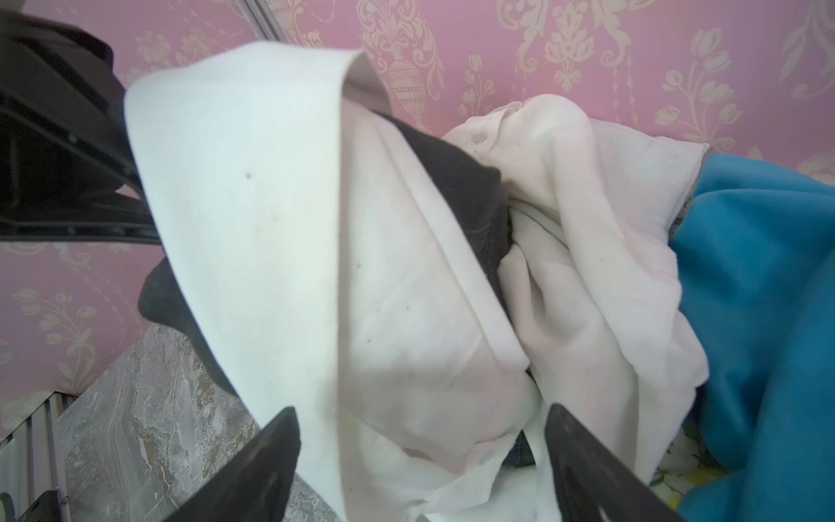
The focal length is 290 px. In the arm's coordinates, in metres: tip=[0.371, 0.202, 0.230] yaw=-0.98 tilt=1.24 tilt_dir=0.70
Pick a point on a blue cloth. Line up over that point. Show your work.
Blue cloth: pixel (755, 236)
Where the gripper would land: (495, 498)
Offset right in the image ≈ 0.211 m
Offset up in the image ≈ 0.115 m
Image right, in the arm's axes = (cos(yaw), sin(yaw)) = (cos(-0.98), sin(-0.98)) = (0.557, -0.830)
Image up, in the arm's axes = (-sin(yaw), cos(yaw)) = (0.830, 0.557)
Move = offset right × image right + offset up × image up = 0.211 × (0.557, -0.830) + 0.115 × (0.830, 0.557) = (0.213, -0.111) m
Goal = tip + move = (0.371, 0.202) + (0.213, -0.111) = (0.584, 0.091) m
Length of the move = √(0.213² + (-0.111)²) = 0.240 m
Already lined up (within 0.02 m)? 0.240 ≥ 0.02, so no
